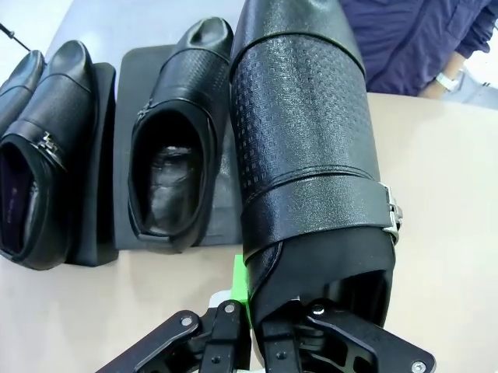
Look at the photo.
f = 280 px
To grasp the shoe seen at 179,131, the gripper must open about 7.9 cm.
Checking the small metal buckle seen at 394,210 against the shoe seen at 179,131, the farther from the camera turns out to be the shoe.
